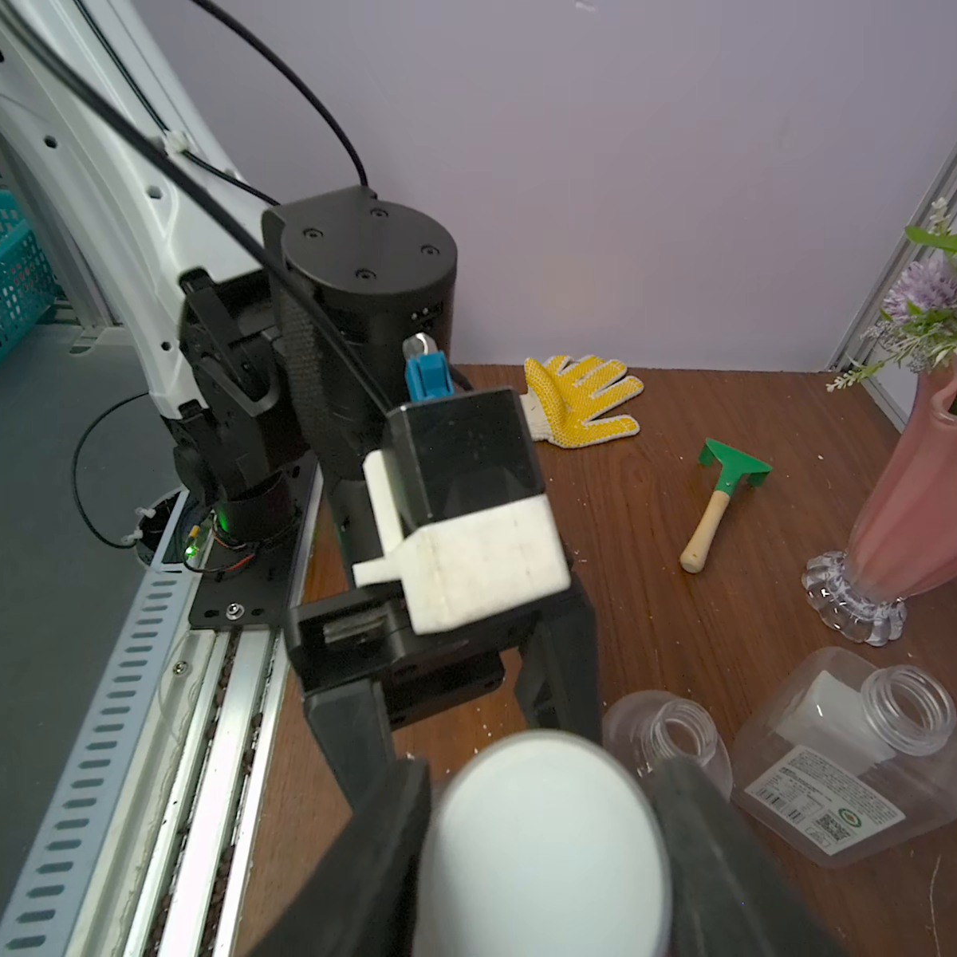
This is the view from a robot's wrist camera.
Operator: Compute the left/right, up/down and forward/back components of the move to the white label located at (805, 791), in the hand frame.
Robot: 17.2 cm to the right / 21.6 cm down / 15.4 cm forward.
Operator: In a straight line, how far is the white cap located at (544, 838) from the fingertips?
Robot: About 1.3 cm.
